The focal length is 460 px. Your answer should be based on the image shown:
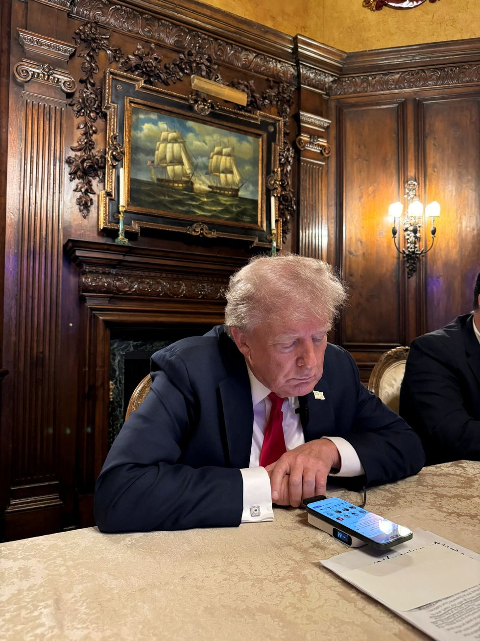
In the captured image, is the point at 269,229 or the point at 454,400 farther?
the point at 269,229

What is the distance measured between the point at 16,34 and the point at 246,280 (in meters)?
3.30

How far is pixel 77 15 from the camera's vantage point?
3676mm

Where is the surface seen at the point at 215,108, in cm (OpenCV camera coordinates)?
(-23, -196, 427)

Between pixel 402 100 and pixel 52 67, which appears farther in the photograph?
pixel 402 100

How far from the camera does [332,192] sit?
5.07 metres

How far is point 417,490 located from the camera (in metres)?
1.31

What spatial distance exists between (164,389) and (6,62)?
129 inches

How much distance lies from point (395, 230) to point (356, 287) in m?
0.71

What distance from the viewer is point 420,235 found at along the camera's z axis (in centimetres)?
492

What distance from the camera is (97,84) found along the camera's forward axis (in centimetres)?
376

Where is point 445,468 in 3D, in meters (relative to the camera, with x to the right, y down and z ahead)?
(0.69, 0.50, 1.56)

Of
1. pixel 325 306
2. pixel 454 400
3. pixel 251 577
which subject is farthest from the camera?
pixel 454 400

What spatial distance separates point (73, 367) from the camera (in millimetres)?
3666

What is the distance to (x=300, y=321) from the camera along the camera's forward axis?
134 cm

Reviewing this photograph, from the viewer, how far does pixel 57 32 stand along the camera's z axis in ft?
11.8

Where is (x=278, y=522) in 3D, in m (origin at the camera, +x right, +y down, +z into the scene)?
(0.09, 0.47, 1.08)

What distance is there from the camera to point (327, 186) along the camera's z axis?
503 cm

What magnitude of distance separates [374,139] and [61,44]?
3.21m

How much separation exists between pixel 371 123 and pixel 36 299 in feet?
12.8

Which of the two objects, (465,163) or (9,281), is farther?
(465,163)

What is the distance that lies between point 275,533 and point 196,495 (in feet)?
0.65

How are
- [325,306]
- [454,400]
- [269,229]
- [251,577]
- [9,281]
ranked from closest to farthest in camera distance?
1. [251,577]
2. [325,306]
3. [454,400]
4. [9,281]
5. [269,229]
